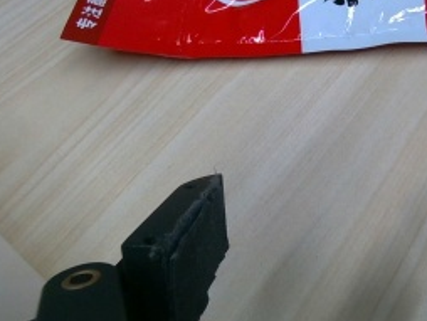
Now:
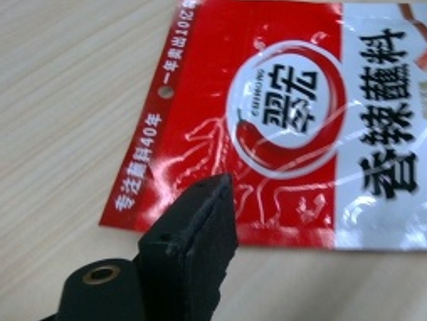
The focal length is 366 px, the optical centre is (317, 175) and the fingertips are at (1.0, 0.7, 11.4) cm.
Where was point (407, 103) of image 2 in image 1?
out of view
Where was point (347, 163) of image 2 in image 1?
out of view
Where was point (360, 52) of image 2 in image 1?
out of view
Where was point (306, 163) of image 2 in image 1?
out of view
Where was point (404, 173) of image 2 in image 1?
out of view
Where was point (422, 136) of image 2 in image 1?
out of view
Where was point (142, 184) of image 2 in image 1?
[103, 10]
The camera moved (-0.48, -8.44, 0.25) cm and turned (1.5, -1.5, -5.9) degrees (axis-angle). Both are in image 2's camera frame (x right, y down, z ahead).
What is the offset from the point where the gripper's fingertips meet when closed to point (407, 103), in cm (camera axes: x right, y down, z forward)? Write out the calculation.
In image 1: out of view, so can't triangulate
Estimated depth ≈ 19.2 cm
Right of the camera = (x - centre x) × depth / focal length = (407 - 317) × 19.2 / 366 = 4.7 cm
Down from the camera = (y - centre y) × depth / focal length = (103 - 175) × 19.2 / 366 = -3.8 cm
From the fingertips = (right, down, depth) - fingertips = (4.7, -3.8, 19.2) - (1.0, 0.7, 11.4) = (3.7, -4.5, 7.8) cm
Would the fingertips close on that exact spot? no
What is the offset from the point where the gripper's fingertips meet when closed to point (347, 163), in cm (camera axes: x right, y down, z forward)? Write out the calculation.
In image 1: out of view, so can't triangulate
Estimated depth ≈ 17.9 cm
Right of the camera = (x - centre x) × depth / focal length = (347 - 317) × 17.9 / 366 = 1.5 cm
Down from the camera = (y - centre y) × depth / focal length = (163 - 175) × 17.9 / 366 = -0.6 cm
From the fingertips = (right, down, depth) - fingertips = (1.5, -0.6, 17.9) - (1.0, 0.7, 11.4) = (0.5, -1.3, 6.5) cm
Would the fingertips close on that exact spot? no
